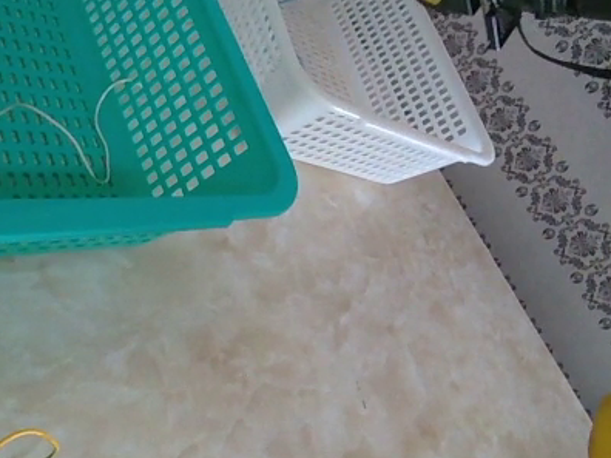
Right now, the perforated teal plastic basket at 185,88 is 0.31 m from the gripper tips.
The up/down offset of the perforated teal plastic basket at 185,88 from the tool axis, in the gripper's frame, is 0.03 m down.
